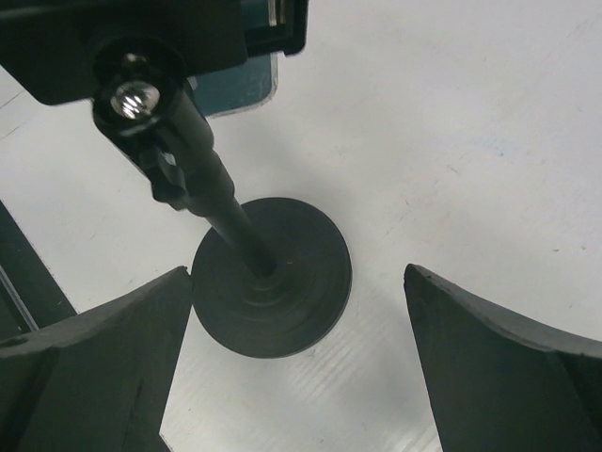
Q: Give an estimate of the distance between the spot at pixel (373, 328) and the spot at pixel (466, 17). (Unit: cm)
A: 28.8 centimetres
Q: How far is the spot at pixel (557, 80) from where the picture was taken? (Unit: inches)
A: 11.3 inches
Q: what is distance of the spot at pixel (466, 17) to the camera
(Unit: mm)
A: 326 millimetres
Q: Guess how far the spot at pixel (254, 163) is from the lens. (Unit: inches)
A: 11.8 inches
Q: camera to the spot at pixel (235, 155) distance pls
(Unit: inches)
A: 12.0 inches
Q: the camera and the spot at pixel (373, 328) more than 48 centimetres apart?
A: no
